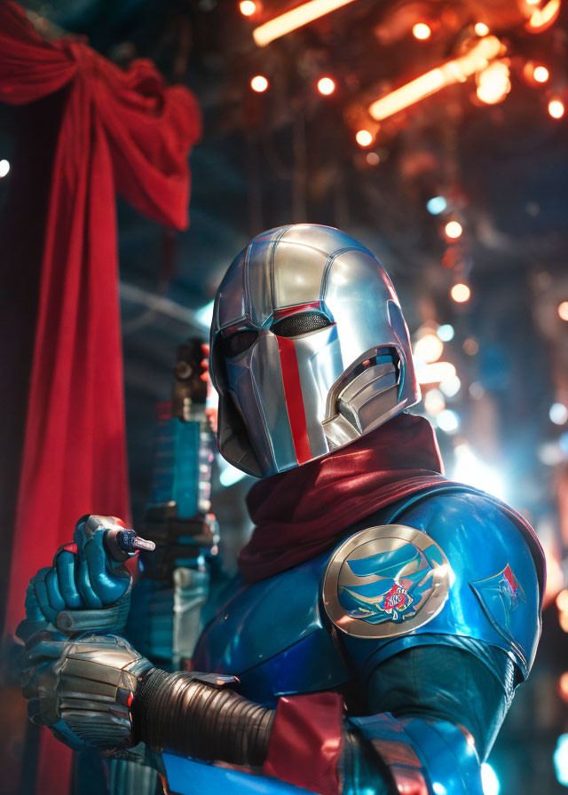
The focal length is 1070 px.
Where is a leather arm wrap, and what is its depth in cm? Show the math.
Pixel: (200, 720)
Edge pixels: (136, 698), (269, 741)
Apparent size = sqrt((269 - 136)^2 + (741 - 698)^2) = 140 px
True size: about 13.9 cm
Distance = focal length * true size / apparent size = 1070 * 13.9 / 140 = 106.2 cm
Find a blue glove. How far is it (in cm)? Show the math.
Pixel: (80, 586)
Edge pixels: (26, 639), (116, 523)
Apparent size = sqrt((116 - 26)^2 + (639 - 523)^2) = 147 px
True size: about 15.7 cm
Distance = focal length * true size / apparent size = 1070 * 15.7 / 147 = 114.3 cm
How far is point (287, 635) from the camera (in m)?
1.189
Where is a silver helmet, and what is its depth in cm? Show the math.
Pixel: (306, 348)
Edge pixels: (281, 470), (329, 227)
Apparent size = sqrt((329 - 281)^2 + (470 - 227)^2) = 248 px
True size: about 30.4 cm
Distance = focal length * true size / apparent size = 1070 * 30.4 / 248 = 131.2 cm
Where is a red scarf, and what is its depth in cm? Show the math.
Pixel: (336, 493)
Edge pixels: (239, 555), (434, 435)
Apparent size = sqrt((434 - 239)^2 + (555 - 435)^2) = 229 px
True size: about 27.7 cm
Distance = focal length * true size / apparent size = 1070 * 27.7 / 229 = 129.4 cm
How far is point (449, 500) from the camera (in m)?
1.185
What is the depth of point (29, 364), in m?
1.594
